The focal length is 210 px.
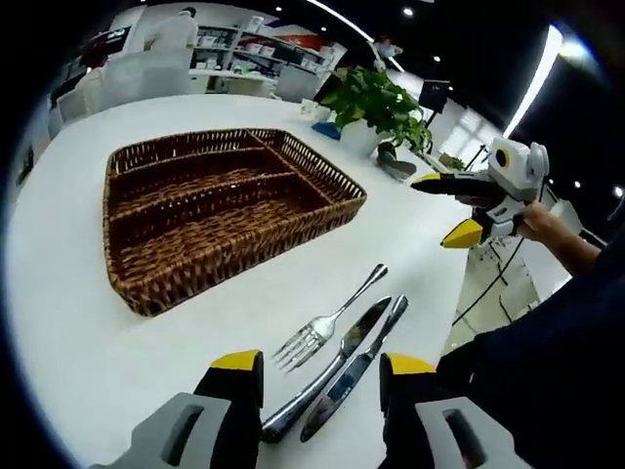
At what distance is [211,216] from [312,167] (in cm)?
22.9

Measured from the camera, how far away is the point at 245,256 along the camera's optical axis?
0.182m

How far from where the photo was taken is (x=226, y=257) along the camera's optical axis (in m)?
0.159

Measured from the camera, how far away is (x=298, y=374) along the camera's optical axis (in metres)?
0.155

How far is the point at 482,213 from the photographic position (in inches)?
7.24

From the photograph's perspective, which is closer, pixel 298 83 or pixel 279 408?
pixel 279 408

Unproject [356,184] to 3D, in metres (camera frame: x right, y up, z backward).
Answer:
(0.056, 0.114, -0.333)

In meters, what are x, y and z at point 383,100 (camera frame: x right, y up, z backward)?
(0.177, 0.451, -0.474)

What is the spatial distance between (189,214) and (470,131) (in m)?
5.581

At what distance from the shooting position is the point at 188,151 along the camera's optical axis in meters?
0.262

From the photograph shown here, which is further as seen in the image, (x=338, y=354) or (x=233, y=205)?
(x=233, y=205)

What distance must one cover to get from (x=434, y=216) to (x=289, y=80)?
1835 millimetres

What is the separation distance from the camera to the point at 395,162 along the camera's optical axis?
62.4cm

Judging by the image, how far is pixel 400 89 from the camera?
461mm

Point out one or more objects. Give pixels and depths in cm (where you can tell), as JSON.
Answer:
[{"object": "knife", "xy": [332, 363], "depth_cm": 17.5}, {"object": "fork", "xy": [327, 327], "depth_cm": 20.0}, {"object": "potted plant", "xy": [376, 98], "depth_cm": 47.8}, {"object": "table", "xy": [451, 207]}, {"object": "empty brown wicker tray", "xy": [225, 200], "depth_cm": 21.8}]

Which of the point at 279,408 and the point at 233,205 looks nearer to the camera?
the point at 279,408

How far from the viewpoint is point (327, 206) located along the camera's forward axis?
24.4 cm

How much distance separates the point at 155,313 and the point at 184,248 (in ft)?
0.239
